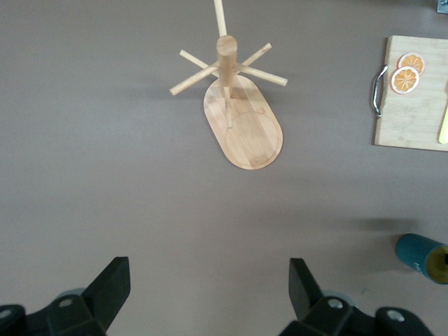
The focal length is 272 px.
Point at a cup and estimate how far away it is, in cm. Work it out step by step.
Position in the image: (423, 257)
Edges: (418, 272), (431, 240)
Apparent size = sqrt((431 - 418)**2 + (272 - 240)**2) = 35 px
Physical size ~ 7.5 cm
Distance = focal length * physical size / apparent size = 272 * 7.5 / 35 = 58.3 cm
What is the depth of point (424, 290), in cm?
65.4
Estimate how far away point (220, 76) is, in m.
0.425
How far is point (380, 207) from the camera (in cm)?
63.4
